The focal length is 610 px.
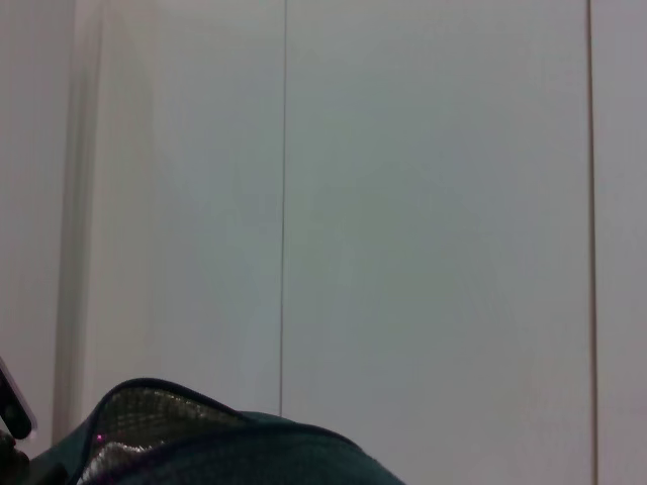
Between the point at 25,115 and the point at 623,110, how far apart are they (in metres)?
1.225

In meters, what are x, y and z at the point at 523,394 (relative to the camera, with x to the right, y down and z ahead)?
(0.137, 0.107, 0.437)

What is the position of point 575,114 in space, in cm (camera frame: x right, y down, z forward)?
(16.3, -8.6, 41.0)

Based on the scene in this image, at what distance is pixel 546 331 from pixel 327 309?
0.754ft

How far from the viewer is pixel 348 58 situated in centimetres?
59.4

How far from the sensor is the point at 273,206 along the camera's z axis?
0.687m

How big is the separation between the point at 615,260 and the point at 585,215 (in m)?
0.035

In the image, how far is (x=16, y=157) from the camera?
4.265 feet

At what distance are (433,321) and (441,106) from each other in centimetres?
17.5

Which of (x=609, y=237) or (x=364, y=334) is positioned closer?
(x=609, y=237)

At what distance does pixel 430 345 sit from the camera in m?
0.498

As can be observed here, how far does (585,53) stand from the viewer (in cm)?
40.5

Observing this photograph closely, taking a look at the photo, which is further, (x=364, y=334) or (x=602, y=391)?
(x=364, y=334)

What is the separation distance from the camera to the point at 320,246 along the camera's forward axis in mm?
614

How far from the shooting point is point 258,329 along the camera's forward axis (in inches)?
27.47

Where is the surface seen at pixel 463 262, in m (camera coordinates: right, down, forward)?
(0.103, 0.014, 0.476)

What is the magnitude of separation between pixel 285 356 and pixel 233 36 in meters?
0.397

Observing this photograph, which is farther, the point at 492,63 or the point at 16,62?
the point at 16,62

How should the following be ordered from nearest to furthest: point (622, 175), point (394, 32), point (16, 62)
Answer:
point (622, 175), point (394, 32), point (16, 62)

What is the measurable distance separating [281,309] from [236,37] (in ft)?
1.127

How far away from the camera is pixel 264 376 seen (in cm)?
68.0

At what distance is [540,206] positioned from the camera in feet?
1.410

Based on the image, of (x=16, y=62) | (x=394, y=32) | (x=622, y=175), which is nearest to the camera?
(x=622, y=175)
